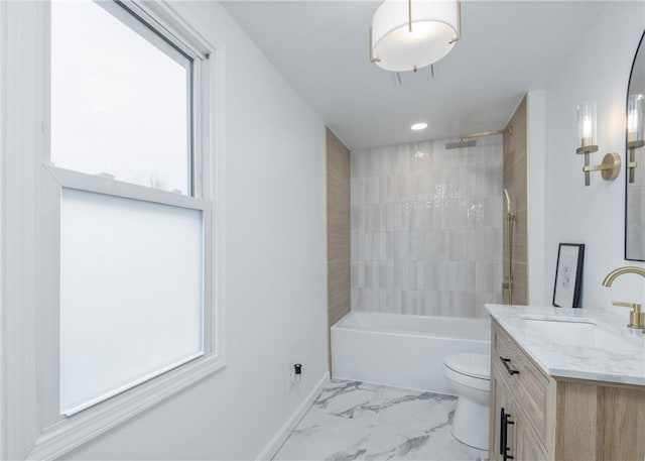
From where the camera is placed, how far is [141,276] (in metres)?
1.15

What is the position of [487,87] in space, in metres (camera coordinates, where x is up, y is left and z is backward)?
(1.02, -1.18, -2.28)

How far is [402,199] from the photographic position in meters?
3.65

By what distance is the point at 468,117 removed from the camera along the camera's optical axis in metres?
2.84

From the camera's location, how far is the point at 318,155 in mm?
2873

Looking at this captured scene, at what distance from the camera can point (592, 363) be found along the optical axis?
85cm

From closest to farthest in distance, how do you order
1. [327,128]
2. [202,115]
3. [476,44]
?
[202,115] → [476,44] → [327,128]

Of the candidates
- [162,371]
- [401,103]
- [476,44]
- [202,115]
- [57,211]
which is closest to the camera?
[57,211]

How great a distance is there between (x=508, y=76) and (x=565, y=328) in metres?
1.66

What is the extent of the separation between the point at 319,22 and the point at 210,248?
4.14ft

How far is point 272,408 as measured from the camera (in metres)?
1.95

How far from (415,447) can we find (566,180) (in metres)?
1.89

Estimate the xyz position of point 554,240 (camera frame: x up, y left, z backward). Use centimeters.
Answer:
(-7, -154, -212)

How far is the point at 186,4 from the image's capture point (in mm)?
1306

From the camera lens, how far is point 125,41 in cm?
115

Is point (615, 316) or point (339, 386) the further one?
point (339, 386)

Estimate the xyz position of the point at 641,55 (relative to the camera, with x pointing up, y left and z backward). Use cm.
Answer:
(67, -123, -123)

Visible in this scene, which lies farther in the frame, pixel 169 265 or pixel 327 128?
pixel 327 128

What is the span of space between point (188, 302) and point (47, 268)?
600mm

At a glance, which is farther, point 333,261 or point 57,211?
point 333,261

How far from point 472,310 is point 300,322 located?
2.01 metres

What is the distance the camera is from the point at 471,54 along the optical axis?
1.89 meters

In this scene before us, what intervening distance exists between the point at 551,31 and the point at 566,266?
4.24 feet
